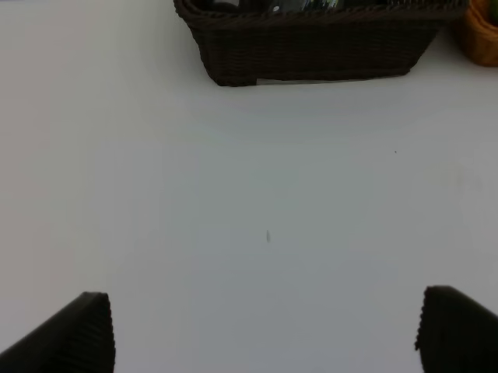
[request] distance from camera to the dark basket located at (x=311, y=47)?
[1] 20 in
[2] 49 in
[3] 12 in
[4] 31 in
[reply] [1]
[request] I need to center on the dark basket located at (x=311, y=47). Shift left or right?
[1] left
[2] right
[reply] [2]
